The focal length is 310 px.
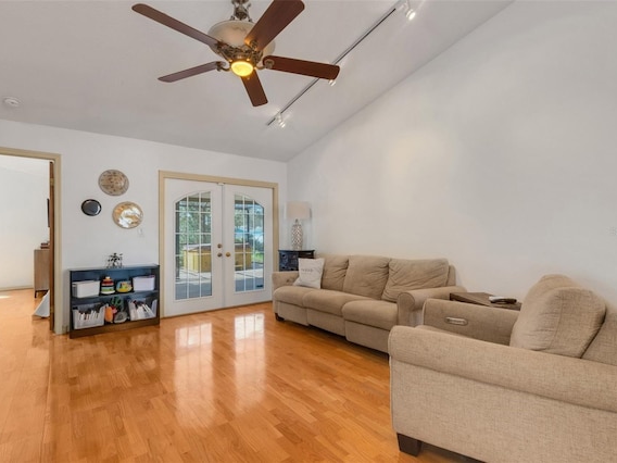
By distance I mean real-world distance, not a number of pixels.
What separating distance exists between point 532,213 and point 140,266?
440cm

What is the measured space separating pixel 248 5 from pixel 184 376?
9.95 ft

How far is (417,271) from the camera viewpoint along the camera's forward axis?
3431mm

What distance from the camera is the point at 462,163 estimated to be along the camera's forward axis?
10.8 feet

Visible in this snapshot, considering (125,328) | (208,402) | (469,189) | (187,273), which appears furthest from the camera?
(187,273)

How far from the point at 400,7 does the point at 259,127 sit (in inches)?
92.7

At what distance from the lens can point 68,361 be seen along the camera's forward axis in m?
2.96

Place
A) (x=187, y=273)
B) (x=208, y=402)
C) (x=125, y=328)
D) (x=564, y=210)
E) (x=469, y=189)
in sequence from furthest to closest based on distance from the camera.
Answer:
(x=187, y=273) > (x=125, y=328) > (x=469, y=189) > (x=564, y=210) > (x=208, y=402)

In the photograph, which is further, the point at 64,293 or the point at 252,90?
the point at 64,293

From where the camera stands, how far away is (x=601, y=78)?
7.99 ft

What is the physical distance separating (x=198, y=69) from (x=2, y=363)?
10.6ft

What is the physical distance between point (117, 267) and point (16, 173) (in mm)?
5011

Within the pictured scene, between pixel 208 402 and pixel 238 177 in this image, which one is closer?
pixel 208 402

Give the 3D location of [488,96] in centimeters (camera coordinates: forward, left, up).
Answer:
(310, -174, 131)

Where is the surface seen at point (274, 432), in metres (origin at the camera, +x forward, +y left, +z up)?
(1.91, 0.21, -1.22)

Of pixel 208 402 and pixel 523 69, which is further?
pixel 523 69

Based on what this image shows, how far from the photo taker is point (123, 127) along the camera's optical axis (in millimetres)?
3969

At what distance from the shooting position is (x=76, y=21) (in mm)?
2424

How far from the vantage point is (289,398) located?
2.30 meters

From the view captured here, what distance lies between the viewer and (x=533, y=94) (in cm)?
279

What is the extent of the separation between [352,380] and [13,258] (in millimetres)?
7805

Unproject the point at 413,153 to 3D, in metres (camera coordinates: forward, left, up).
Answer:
(3.76, -1.24, 0.92)

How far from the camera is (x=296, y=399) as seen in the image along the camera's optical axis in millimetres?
2287
